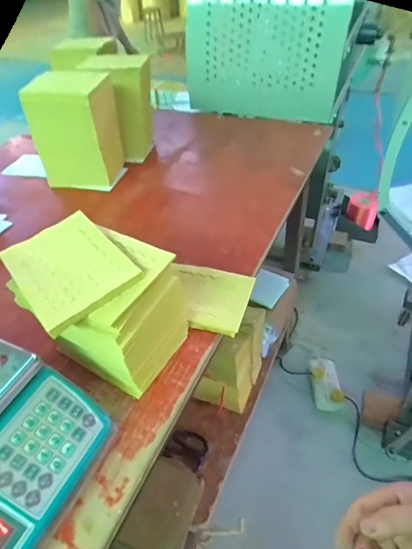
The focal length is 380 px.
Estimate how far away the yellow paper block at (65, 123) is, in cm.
84.4
